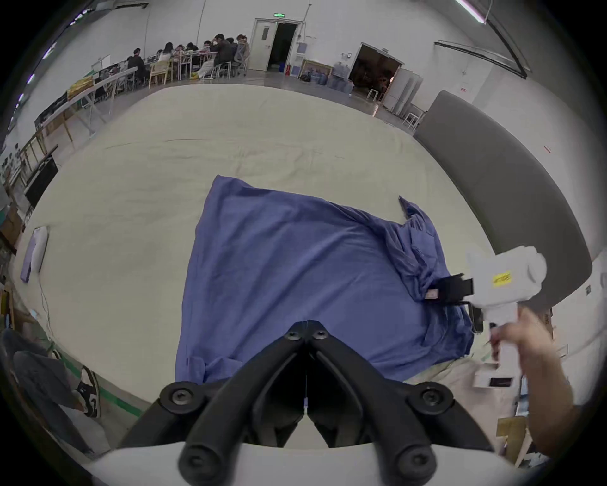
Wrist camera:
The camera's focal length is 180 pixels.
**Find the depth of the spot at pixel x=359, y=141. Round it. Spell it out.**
Sixty-three centimetres

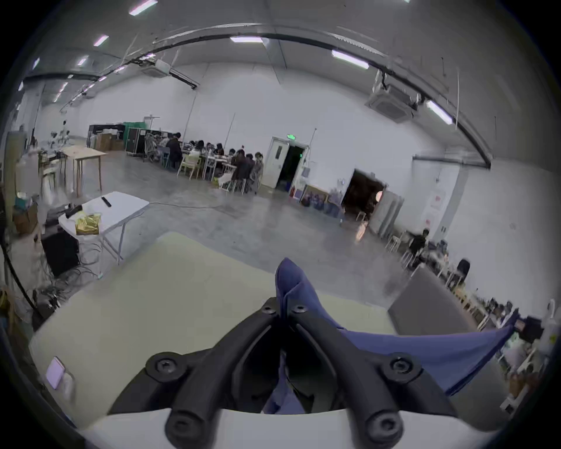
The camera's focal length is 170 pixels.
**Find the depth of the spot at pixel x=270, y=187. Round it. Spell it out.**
Six hundred ninety-six centimetres

